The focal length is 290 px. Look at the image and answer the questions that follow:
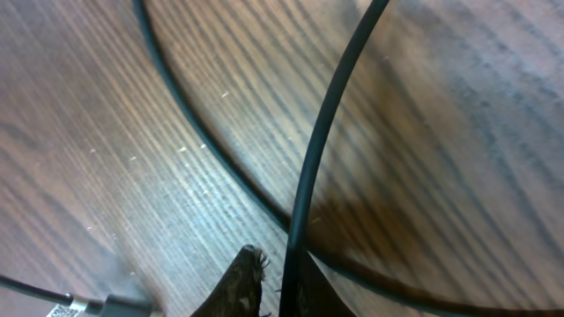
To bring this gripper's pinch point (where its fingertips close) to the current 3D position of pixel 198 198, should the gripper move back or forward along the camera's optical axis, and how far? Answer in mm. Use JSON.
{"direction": "forward", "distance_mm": 27}

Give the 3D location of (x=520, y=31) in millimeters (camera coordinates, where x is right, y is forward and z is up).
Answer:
(67, 79, 35)

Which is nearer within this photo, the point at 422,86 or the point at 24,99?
the point at 422,86

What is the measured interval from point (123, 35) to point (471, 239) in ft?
0.501

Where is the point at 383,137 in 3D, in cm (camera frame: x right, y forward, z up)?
(3.5, 9.5, 0.6)

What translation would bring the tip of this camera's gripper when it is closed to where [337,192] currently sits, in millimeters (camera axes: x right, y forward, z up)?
(21, 8, 22)

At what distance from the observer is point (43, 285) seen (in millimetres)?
165

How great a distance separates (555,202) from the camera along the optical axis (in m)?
0.083

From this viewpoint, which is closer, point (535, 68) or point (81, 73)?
point (535, 68)

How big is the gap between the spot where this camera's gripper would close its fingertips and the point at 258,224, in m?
0.023

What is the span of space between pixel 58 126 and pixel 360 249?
0.152 meters

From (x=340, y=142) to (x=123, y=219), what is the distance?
110mm

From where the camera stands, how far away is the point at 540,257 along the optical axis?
0.087 m

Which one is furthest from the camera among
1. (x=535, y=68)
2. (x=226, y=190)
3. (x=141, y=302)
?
(x=141, y=302)

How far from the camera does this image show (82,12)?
125 mm

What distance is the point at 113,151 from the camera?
13.3 centimetres

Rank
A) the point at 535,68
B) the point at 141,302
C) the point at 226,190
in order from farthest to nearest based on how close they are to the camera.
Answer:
the point at 141,302, the point at 226,190, the point at 535,68

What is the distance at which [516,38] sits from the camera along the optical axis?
8.0 cm

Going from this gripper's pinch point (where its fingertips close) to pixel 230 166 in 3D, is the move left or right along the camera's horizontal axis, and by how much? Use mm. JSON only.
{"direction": "left", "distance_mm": 20}

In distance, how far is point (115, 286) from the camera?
14.7 cm

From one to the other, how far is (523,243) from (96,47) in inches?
7.02

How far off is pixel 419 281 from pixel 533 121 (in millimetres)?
62

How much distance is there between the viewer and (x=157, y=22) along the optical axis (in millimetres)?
114

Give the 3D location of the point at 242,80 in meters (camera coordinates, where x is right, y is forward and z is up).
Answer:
(-0.014, 0.107, 0.029)

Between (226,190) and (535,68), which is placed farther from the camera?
(226,190)

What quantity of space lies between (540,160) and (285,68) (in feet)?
0.273

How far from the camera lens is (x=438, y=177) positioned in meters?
0.092
